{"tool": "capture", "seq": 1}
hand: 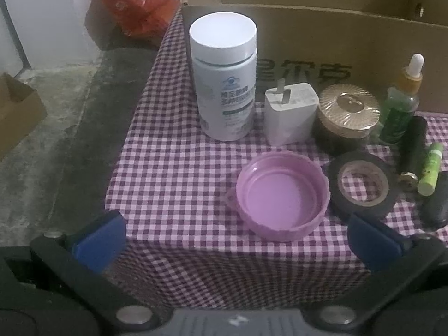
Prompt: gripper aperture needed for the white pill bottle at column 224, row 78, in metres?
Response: Looks like 0.053 m.

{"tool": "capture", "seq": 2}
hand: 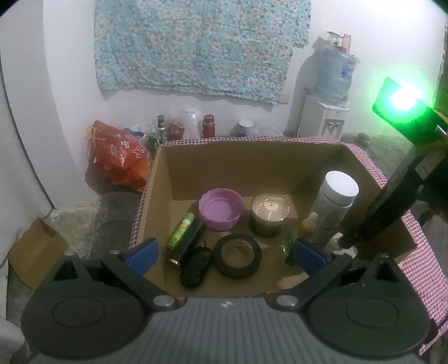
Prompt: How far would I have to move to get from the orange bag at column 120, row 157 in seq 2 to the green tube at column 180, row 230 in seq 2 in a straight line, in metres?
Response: Around 0.736 m, point to point.

